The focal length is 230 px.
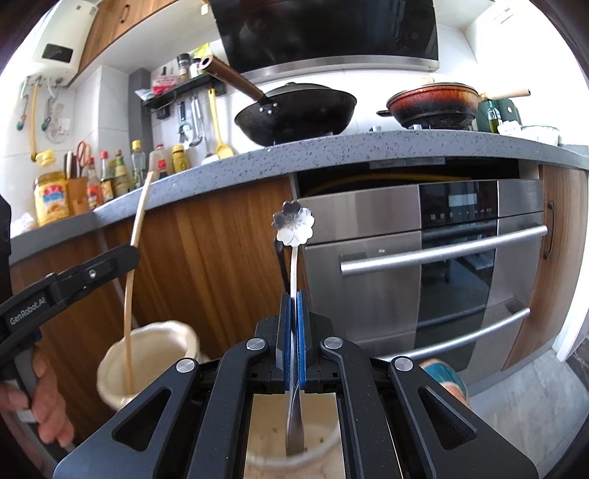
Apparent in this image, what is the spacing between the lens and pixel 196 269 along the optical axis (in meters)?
0.398

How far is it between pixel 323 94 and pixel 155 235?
1.604ft

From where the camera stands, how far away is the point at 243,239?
0.372 meters

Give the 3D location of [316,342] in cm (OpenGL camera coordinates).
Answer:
(0.8, -3.9, -8.3)

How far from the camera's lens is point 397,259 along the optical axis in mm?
313

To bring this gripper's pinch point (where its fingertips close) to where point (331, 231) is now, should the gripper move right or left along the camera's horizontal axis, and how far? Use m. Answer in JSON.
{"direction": "right", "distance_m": 0.057}

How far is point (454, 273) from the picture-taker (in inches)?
13.96

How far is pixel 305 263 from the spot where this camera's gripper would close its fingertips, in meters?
0.243

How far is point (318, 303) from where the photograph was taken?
15.33 inches

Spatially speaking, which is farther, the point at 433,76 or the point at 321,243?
the point at 433,76

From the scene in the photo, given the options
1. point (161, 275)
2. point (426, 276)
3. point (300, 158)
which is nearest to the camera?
point (300, 158)

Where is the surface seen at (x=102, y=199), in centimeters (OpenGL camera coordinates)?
(-69.0, 15.6, -58.7)

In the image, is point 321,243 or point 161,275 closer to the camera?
point 321,243

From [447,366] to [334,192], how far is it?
310 mm

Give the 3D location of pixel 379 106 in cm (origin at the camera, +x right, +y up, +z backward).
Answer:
(34.9, 56.3, -76.2)

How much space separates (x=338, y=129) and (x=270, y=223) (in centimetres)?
38.2

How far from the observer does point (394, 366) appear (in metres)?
0.063

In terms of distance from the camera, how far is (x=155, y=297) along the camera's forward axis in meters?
0.432

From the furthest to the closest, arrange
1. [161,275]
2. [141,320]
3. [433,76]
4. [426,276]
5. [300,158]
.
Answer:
[433,76] → [141,320] → [161,275] → [426,276] → [300,158]

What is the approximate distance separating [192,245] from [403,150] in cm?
38.3

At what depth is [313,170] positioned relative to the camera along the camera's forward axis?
364 millimetres

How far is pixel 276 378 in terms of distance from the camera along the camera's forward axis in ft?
0.218

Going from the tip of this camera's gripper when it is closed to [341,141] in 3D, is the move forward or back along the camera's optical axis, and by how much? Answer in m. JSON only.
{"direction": "forward", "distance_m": 0.159}

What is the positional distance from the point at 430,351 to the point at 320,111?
59.3 centimetres

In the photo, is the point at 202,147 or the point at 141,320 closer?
the point at 141,320

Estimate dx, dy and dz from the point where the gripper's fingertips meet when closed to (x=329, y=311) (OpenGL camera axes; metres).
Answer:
(0.061, -0.087, -0.264)

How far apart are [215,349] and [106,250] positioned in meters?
0.362
